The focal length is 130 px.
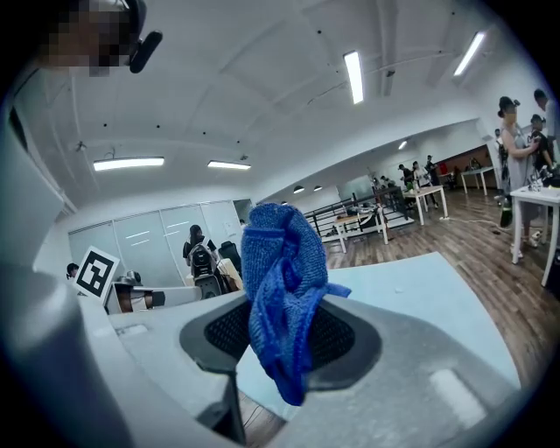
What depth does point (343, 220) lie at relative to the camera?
103.41 inches

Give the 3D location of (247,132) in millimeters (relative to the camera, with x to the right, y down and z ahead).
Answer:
(-915, -2457, 2991)

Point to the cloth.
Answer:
[280, 262]

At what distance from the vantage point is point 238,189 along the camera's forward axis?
14.593 ft

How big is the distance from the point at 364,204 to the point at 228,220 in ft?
12.01

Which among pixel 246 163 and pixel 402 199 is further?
pixel 246 163

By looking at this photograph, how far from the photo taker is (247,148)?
3580 millimetres

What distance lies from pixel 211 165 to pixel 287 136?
2520 mm

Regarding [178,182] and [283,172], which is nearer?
[178,182]

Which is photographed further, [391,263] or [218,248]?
[218,248]

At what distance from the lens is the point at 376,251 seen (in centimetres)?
217.8

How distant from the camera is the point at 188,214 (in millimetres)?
2962

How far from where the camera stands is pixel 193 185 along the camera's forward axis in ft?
10.60

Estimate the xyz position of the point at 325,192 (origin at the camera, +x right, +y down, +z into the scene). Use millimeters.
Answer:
(2149, -1682, 6287)

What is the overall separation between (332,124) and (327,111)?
15.68 inches

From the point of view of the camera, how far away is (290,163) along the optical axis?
4.06m

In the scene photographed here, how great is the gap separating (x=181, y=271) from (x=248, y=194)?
3.31 metres

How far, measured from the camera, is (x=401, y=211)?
130.29 inches
